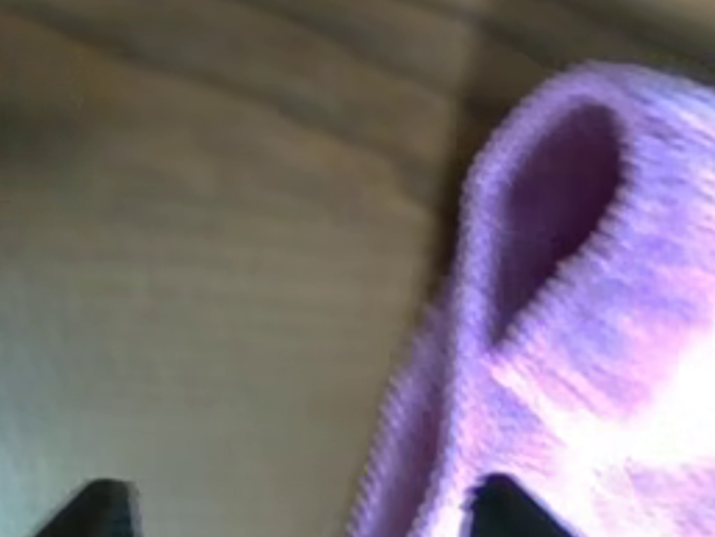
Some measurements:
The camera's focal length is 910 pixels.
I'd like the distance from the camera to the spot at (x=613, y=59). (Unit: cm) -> 18.4 centimetres
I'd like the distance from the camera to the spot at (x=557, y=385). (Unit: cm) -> 15.8 centimetres
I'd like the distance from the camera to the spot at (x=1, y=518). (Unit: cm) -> 14.5 centimetres
